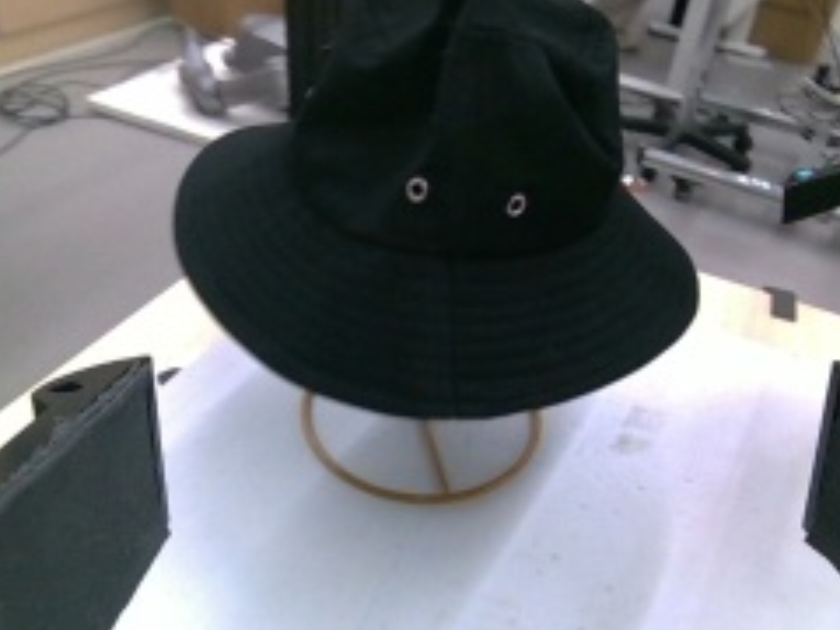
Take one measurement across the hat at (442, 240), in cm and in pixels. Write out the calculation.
Real size ≈ 20.5 cm
Opposite edges: (309, 388), (614, 50)
Size in the image = √((614 − 309)² + (388 − 50)²) = 455 px
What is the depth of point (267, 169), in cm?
37.8
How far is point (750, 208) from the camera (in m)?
2.064
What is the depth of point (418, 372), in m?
0.306
